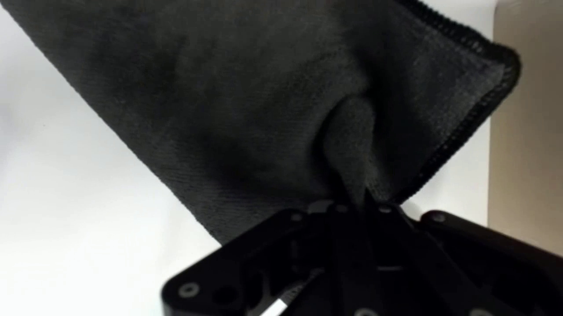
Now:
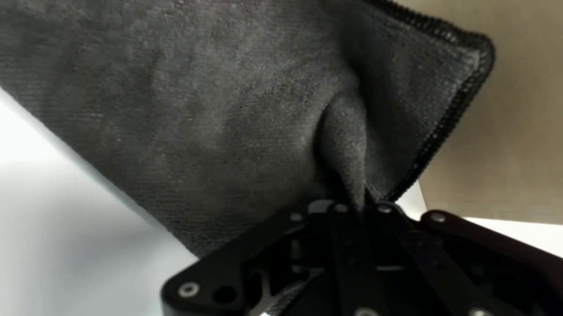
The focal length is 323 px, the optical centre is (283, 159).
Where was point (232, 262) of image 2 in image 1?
on the gripper
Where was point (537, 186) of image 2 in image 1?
out of view
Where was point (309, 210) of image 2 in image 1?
on the gripper
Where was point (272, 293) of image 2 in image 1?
on the gripper
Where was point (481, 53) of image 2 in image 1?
moved
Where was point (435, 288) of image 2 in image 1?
on the gripper
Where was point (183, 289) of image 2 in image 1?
on the gripper
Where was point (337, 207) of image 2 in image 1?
on the gripper
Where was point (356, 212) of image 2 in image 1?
on the gripper
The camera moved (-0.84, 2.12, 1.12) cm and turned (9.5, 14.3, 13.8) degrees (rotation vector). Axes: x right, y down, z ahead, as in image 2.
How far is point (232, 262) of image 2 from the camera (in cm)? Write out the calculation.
In image 1: it moves with the camera, so can't triangulate
Depth ≈ 9.5 cm
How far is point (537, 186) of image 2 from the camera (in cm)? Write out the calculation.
In image 1: out of view, so can't triangulate
Depth ≈ 14.9 cm
